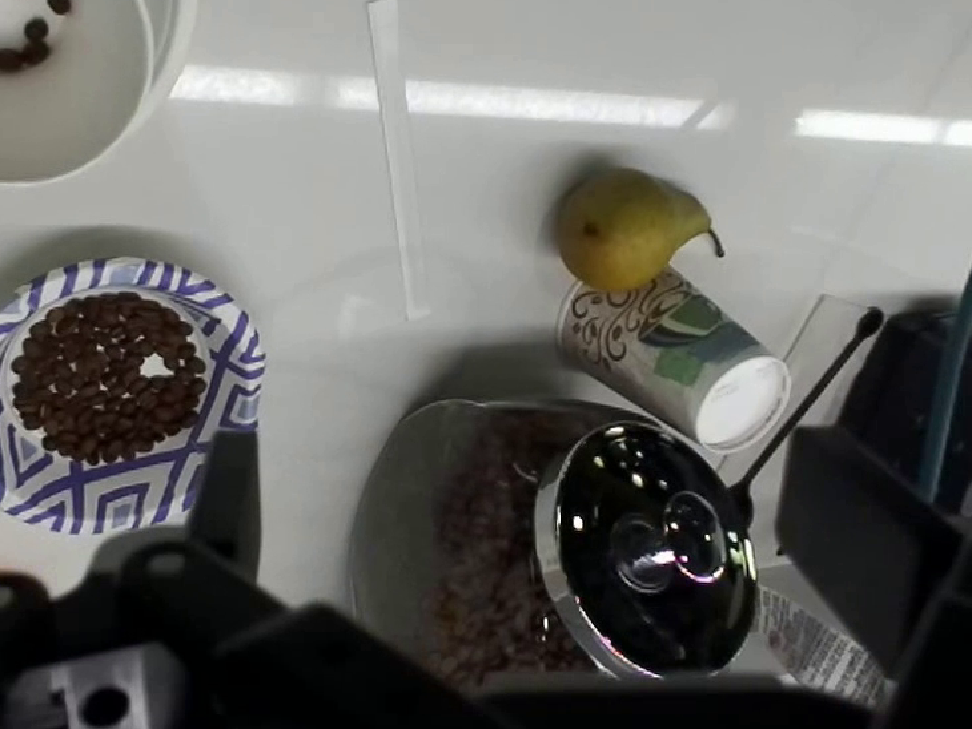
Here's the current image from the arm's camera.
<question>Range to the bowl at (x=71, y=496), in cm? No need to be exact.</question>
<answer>49 centimetres</answer>
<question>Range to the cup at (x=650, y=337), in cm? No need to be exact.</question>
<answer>53 centimetres</answer>
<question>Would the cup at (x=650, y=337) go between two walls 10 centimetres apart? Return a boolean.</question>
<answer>true</answer>
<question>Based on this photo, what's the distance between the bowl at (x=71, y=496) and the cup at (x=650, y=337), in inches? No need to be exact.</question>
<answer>12 inches</answer>
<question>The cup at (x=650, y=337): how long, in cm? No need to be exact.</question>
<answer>13 centimetres</answer>
